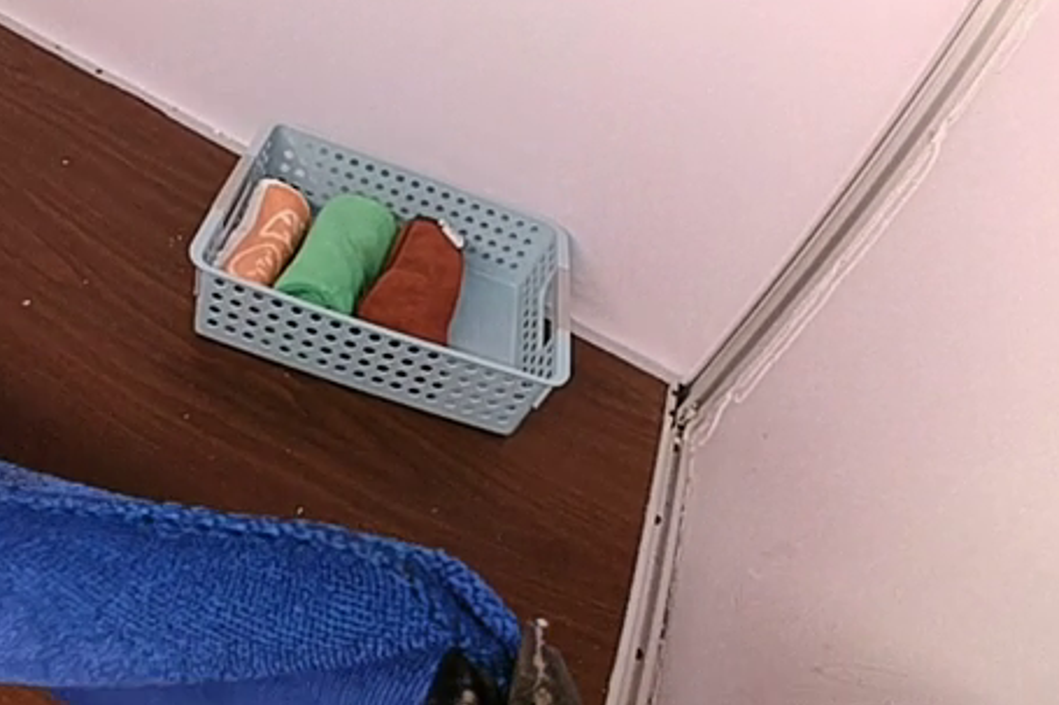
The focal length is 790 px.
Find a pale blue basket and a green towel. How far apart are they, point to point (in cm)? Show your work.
Pale blue basket: at (306, 338), depth ≈ 56.6 cm
Green towel: at (343, 257), depth ≈ 60.5 cm
Offset in the image plane ≈ 6.3 cm
Depth offset = 60.5 - 56.6 = 3.9 cm
Straight-line distance = sqrt(offset in the image plane^2 + depth offset^2) = sqrt(6.3^2 + 3.9^2) = 7.4 cm
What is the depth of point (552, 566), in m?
0.551
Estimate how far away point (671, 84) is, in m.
0.638
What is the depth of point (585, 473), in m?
0.631
